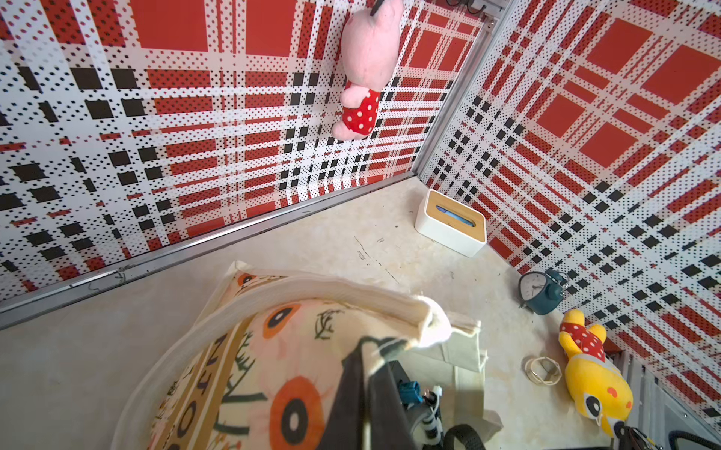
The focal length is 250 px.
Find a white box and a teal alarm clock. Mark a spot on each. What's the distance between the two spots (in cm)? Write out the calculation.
White box: at (459, 231), depth: about 64.8 cm
Teal alarm clock: at (539, 285), depth: about 61.4 cm
Difference in the image plane: about 21.7 cm
Depth difference = 64.8 - 61.4 = 3.4 cm
Total distance = sqrt(difference in the image plane^2 + depth difference^2) = sqrt(21.7^2 + 3.4^2) = 22.0 cm
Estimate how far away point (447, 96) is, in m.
0.761
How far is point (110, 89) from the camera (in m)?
0.287
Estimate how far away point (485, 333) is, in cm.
54.8
